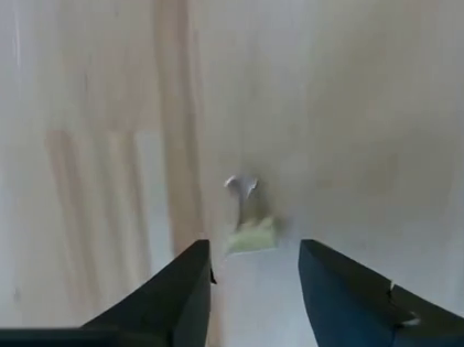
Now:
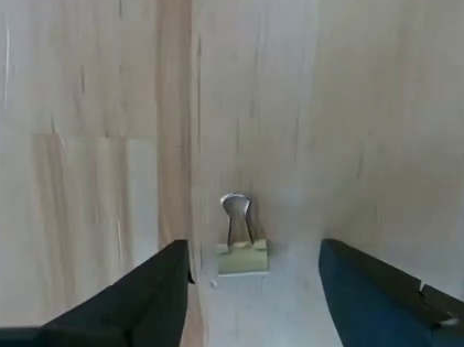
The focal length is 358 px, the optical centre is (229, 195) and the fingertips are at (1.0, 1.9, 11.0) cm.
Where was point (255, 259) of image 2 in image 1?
[262, 237]
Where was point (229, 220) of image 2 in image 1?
[235, 201]
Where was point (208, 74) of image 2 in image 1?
[207, 66]
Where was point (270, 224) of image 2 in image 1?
[274, 202]
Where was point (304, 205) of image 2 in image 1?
[304, 183]
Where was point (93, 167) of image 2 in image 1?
[105, 159]
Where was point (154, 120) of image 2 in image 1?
[159, 111]
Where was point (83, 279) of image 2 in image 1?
[103, 267]
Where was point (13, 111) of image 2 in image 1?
[27, 111]
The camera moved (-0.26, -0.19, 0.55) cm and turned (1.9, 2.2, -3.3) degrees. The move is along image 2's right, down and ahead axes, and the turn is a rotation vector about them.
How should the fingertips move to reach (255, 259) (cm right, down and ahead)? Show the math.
In image 1: (262, 237)
Lens distortion: small, but there's too little parallax to triangulate reliably
Estimated depth ≈ 11.5 cm
Right of the camera = (x − centre x) × depth ÷ focal length = (255 − 229) × 11.5 ÷ 358 = 0.8 cm
Down from the camera = (y − centre y) × depth ÷ focal length = (259 − 195) × 11.5 ÷ 358 = 2.1 cm
Offset = (right, down, depth) − fingertips = (0.8, 2.1, 11.5) − (1.0, 1.9, 11.0) = (-0.2, 0.2, 0.5) cm
Would closing now pinch that exact spot? yes
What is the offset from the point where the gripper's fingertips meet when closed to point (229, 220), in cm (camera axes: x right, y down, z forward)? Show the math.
In image 1: (235, 201)
Lens distortion: small
Without the rotation = (235, 201) rotated by (-1.9, -2.2, 3.3) degrees = (221, 213)
Disparity in x = 221 − 229 = -8 px, too small to triangulate
Estimated depth ≈ 11.4 cm
Right of the camera = (x − centre x) × depth ÷ focal length = (229 − 229) × 11.4 ÷ 358 = 0.0 cm
Down from the camera = (y − centre y) × depth ÷ focal length = (220 − 195) × 11.4 ÷ 358 = 0.8 cm
Offset = (right, down, depth) − fingertips = (0.0, 0.8, 11.4) − (1.0, 1.9, 11.0) = (-1.0, -1.1, 0.4) cm
Would closing now pinch that exact spot? maybe
